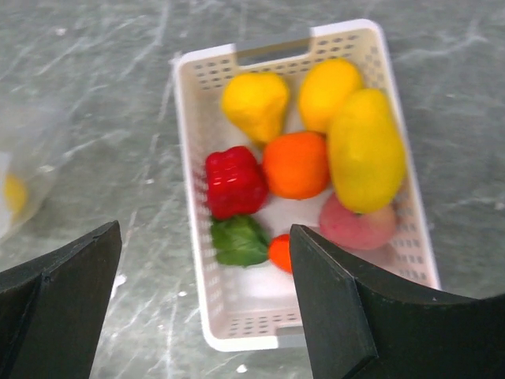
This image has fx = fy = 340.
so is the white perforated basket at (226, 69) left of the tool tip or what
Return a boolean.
False

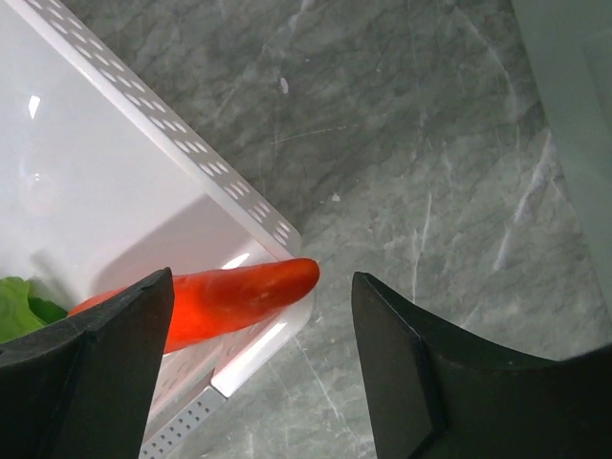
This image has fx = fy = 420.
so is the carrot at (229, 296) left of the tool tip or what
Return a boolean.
True

